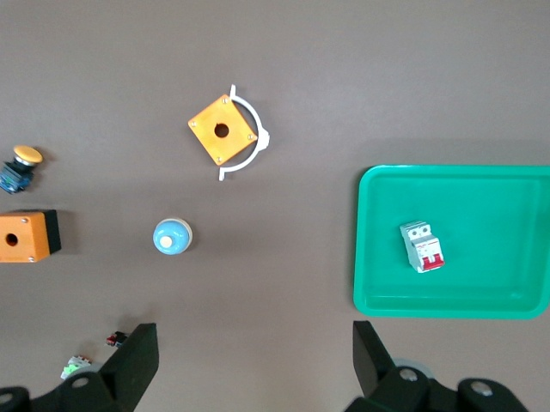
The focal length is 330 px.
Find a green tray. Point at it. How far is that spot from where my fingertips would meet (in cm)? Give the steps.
Where the fingertips would meet: at (255, 328), depth ≈ 16.4 cm
Green tray: at (487, 212), depth ≈ 56.3 cm
Forward = object depth − fingertip depth = 56.3 − 16.4 = 39.9 cm
Right of the fingertips ≈ 37.0 cm
Down from the fingertips ≈ -5.1 cm
Distance = √(forward² + right² + down²) = √(39.9² + 37.0² + (-5.1)²) = 54.7 cm
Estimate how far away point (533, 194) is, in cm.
55.3
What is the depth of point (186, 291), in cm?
61.1
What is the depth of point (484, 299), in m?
0.587
